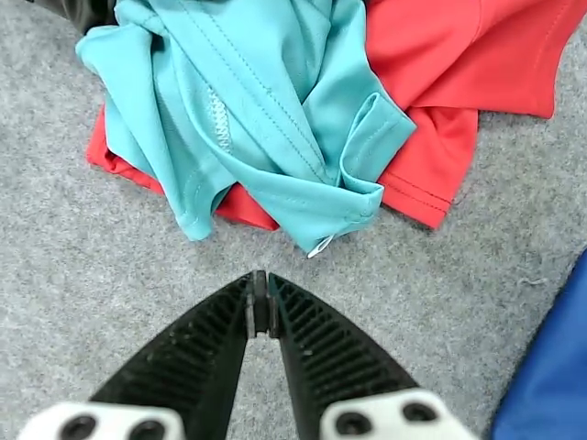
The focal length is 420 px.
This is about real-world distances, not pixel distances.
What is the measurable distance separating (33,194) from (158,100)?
0.381 feet

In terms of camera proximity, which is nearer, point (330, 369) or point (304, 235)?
point (330, 369)

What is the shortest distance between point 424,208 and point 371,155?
2.09 inches

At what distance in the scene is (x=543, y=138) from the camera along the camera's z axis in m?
0.247

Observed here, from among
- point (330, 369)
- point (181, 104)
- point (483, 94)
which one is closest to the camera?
point (330, 369)

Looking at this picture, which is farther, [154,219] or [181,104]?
[154,219]

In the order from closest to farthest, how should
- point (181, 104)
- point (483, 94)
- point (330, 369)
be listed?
point (330, 369), point (181, 104), point (483, 94)

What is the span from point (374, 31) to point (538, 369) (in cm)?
21.8

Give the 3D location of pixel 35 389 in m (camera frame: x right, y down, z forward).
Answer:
(-0.151, 0.107, 0.256)

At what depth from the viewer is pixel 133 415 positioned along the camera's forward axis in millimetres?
72

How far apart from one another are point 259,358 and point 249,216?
0.093 m

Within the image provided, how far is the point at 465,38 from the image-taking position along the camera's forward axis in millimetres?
201

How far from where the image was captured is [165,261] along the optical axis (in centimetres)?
24.9

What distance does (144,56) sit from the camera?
0.178 m

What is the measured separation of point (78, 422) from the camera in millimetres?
72

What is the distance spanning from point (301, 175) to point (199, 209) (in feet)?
0.175

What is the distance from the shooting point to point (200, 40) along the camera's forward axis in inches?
6.79

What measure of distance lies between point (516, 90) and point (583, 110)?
5.0 centimetres

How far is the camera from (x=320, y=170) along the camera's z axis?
0.205m

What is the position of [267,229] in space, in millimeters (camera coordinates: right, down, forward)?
(-8, 8, 230)

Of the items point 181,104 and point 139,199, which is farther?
point 139,199

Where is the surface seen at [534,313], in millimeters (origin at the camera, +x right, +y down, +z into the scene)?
(156, 61, 259)

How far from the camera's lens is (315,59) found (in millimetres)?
190
